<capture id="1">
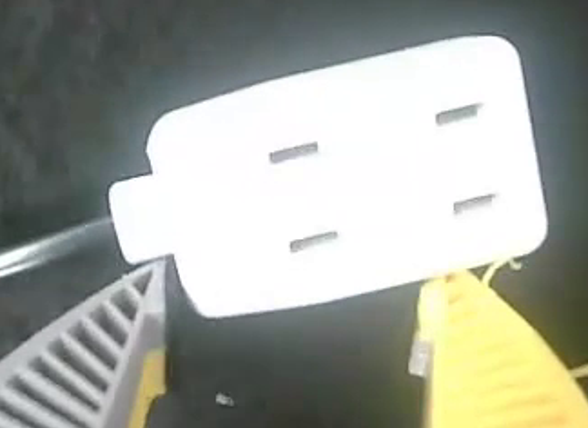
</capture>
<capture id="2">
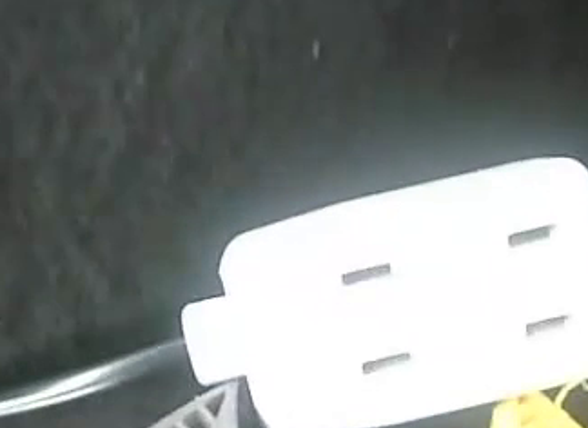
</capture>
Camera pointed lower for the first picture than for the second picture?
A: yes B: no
A

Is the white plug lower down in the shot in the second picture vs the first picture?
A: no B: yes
B

